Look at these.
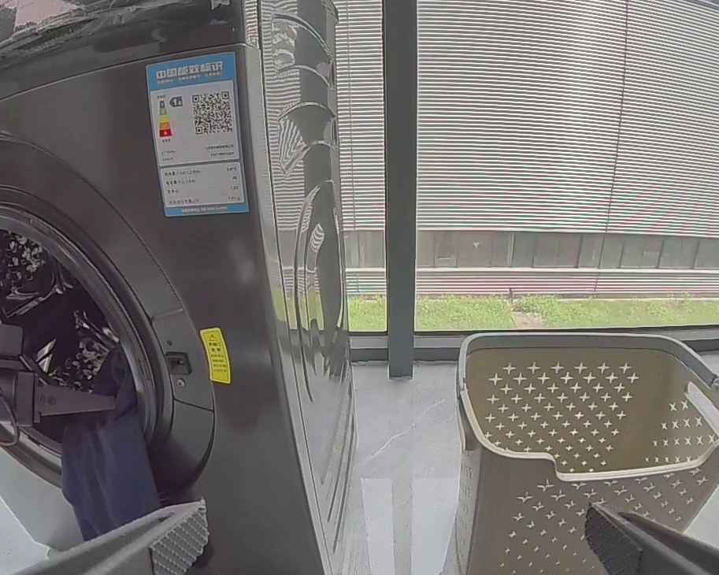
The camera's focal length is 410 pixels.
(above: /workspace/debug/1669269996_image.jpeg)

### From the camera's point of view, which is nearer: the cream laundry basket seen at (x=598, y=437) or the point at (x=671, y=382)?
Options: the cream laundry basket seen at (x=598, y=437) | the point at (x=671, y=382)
the point at (x=671, y=382)

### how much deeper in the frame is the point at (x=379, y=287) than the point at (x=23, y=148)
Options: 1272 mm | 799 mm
799 mm

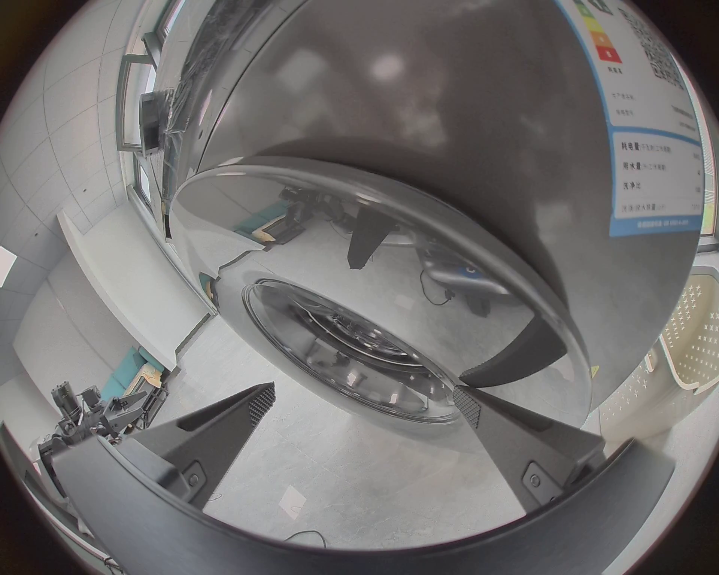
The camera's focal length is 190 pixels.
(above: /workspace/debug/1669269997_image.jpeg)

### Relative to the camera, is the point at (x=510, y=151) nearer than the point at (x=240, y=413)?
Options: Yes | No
Yes

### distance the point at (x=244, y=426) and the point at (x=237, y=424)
6 mm

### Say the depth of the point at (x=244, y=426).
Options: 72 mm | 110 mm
72 mm

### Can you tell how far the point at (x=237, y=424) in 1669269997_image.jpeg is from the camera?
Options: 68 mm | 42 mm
68 mm

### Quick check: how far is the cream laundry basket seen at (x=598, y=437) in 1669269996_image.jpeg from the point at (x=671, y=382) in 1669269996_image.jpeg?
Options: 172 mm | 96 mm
172 mm

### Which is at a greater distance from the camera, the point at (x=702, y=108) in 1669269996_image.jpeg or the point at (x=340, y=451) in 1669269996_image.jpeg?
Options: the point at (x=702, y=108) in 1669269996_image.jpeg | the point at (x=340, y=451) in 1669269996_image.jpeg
the point at (x=702, y=108) in 1669269996_image.jpeg

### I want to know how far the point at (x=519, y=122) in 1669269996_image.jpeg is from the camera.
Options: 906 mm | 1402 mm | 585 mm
906 mm

